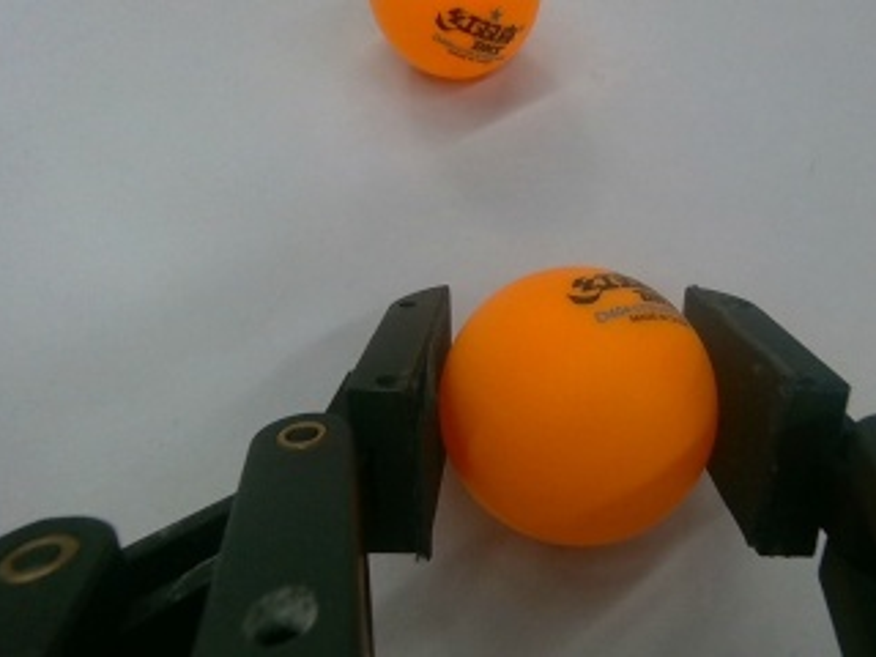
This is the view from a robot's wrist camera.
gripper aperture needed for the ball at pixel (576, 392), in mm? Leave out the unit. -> 33
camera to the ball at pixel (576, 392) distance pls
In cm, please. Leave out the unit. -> 6.4
